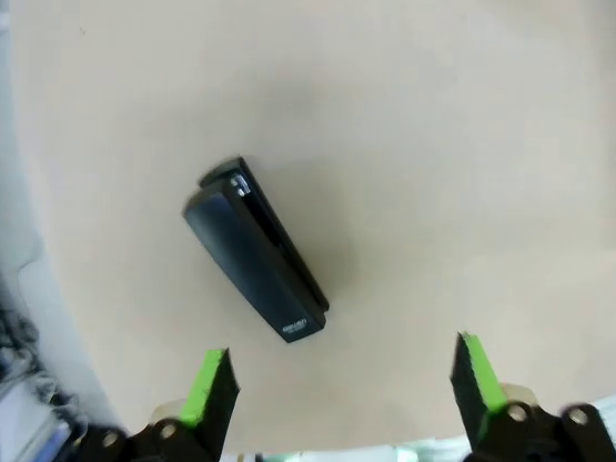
Measured from the camera, the stapler at (256,251) is 21.7 centimeters away.
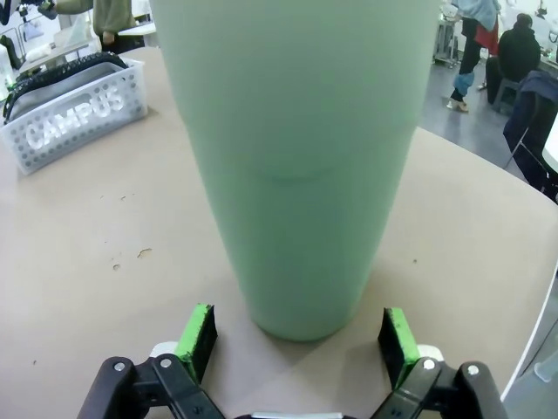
Measured from the camera, the surface at (453,298) is 16.4 centimeters away.
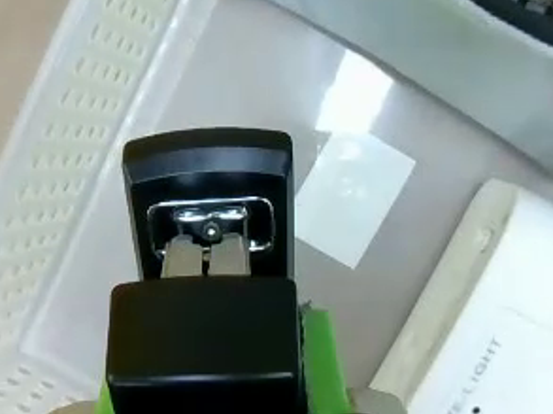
Measured from the camera, the stapler at (208,212) is 12.9 centimeters away.
